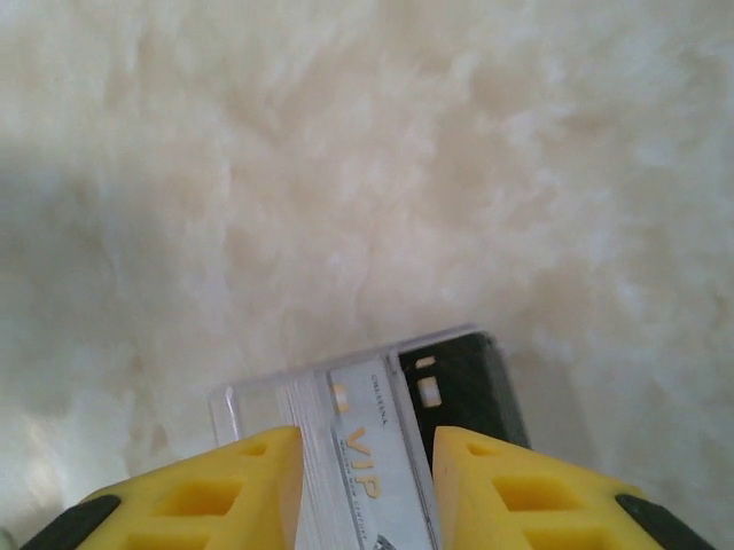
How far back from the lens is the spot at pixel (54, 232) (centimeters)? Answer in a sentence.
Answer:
The spot at pixel (54, 232) sits 22.8 cm from the camera.
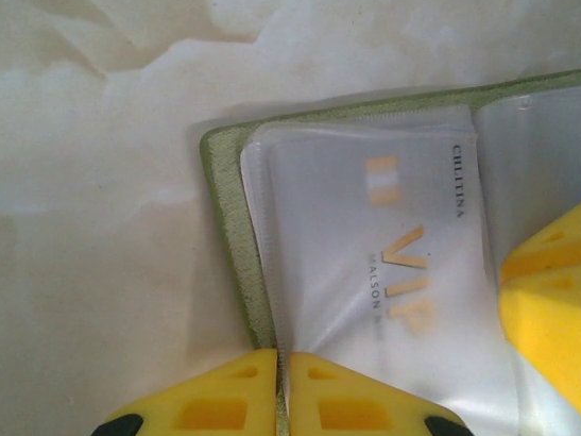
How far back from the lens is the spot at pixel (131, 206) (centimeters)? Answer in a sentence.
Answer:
The spot at pixel (131, 206) sits 8.7 cm from the camera.
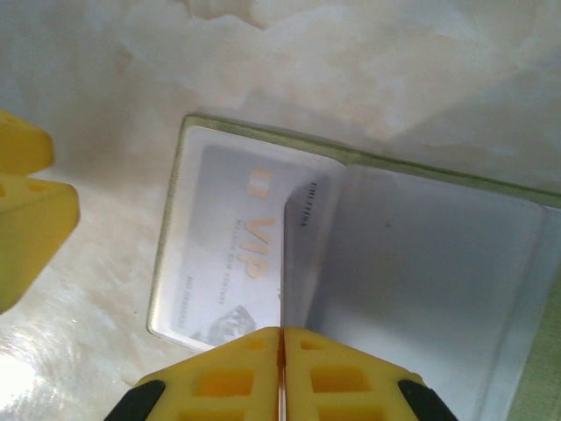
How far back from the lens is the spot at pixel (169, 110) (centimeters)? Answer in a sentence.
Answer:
The spot at pixel (169, 110) sits 15.5 cm from the camera.
